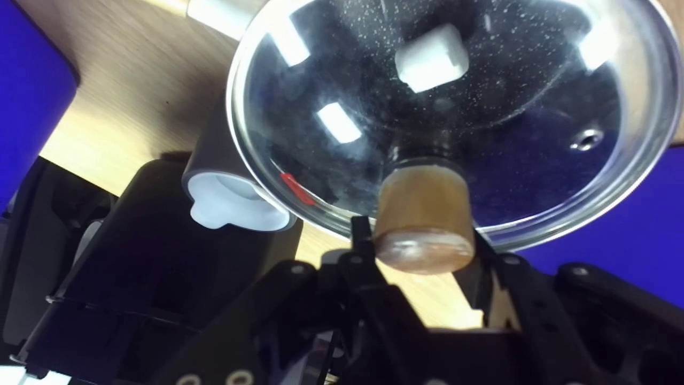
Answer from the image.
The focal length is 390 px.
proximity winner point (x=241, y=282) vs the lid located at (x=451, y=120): the lid located at (x=451, y=120)
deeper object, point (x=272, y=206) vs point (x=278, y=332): point (x=272, y=206)
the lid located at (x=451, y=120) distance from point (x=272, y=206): 20 cm
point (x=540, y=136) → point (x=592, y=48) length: 3 cm
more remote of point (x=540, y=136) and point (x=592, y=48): point (x=540, y=136)
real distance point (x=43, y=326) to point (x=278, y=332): 29 cm
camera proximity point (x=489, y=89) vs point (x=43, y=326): point (x=489, y=89)
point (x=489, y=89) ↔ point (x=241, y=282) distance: 25 cm
